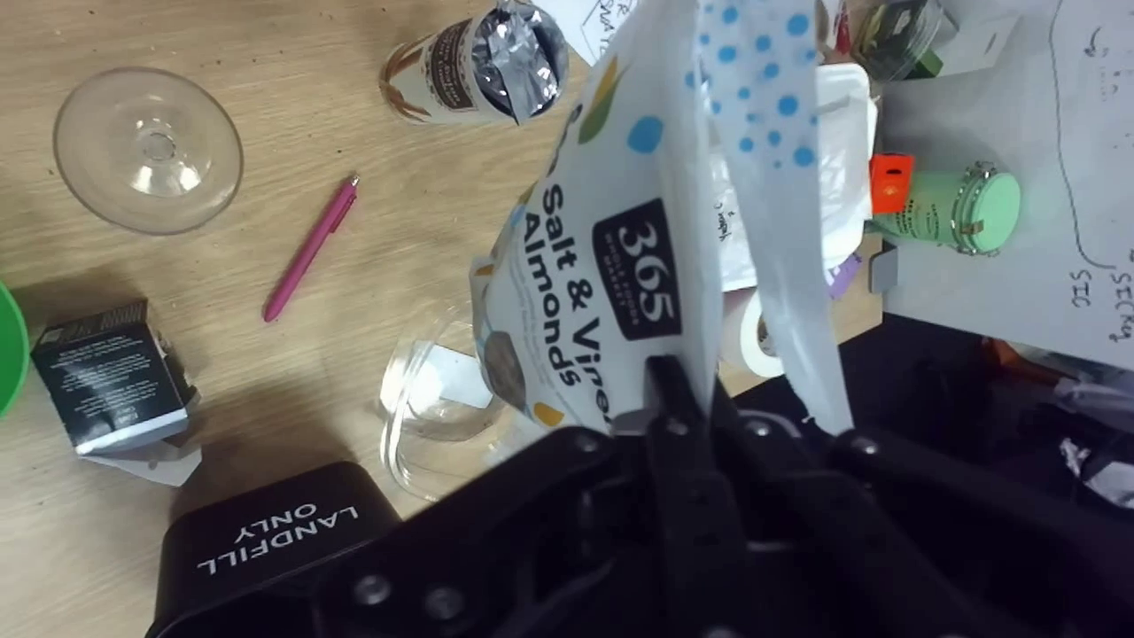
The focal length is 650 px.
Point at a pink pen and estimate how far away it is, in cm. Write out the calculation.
Pixel: (340, 205)
Edges: (264, 319), (359, 177)
Span in the image = √((359 − 264)² + (319 − 177)²) = 171 px
Actual span ≈ 14.1 cm
Distance = focal length × actual span ÷ span in the image = 650 × 14.1 ÷ 171 = 53.6 cm
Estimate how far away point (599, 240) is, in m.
0.17
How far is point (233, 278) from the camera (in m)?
0.52
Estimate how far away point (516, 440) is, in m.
0.67
